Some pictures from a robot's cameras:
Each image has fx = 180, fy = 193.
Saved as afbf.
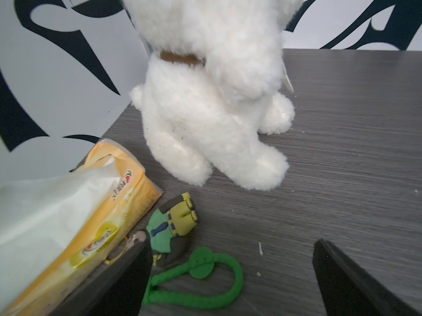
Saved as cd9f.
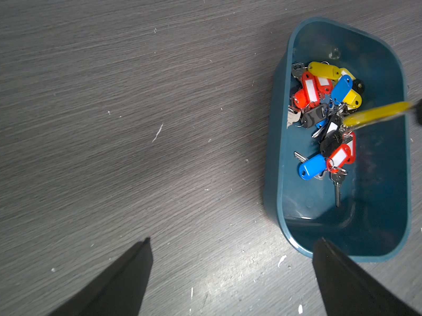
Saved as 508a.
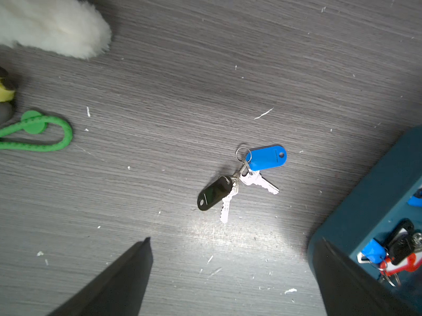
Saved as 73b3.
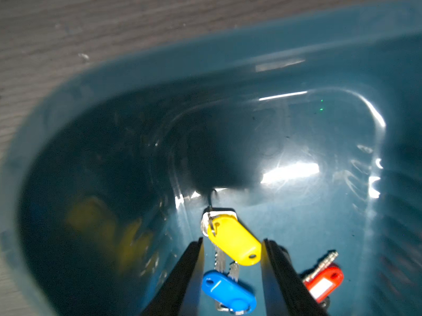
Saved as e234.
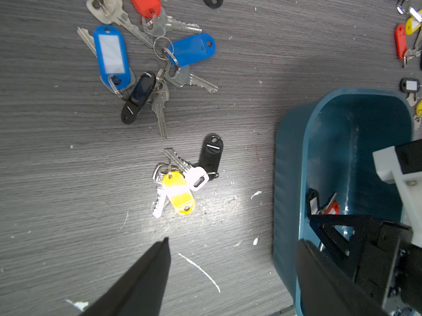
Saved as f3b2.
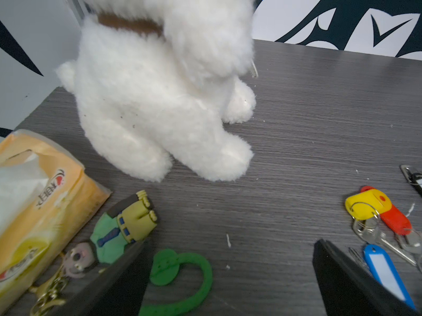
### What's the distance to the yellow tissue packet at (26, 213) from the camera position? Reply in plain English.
Roughly 13.1 centimeters from the viewpoint.

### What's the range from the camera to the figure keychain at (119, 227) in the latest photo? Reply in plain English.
The figure keychain at (119, 227) in the latest photo sits about 13.8 centimeters away.

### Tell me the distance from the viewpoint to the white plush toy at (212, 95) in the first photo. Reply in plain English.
Roughly 12.7 centimeters.

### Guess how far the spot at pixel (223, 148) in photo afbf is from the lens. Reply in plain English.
The camera is 14.5 centimeters from the spot at pixel (223, 148) in photo afbf.

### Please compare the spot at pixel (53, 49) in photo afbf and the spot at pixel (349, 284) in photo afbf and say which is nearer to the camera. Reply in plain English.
I'd say the spot at pixel (349, 284) in photo afbf.

